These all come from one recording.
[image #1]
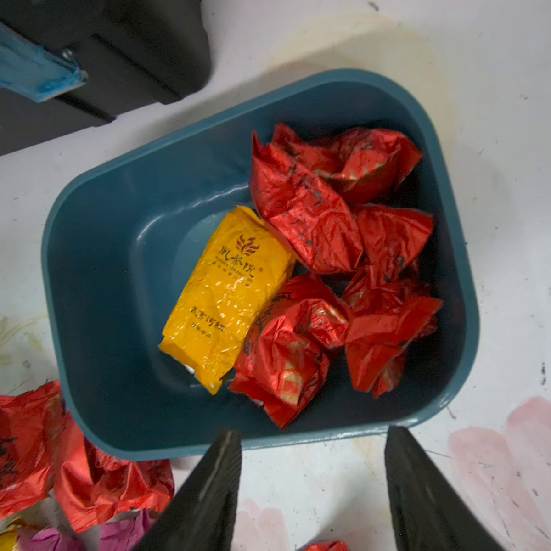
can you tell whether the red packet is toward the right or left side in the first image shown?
left

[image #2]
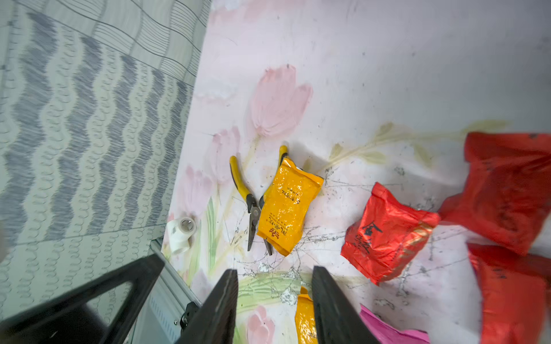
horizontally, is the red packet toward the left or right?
right

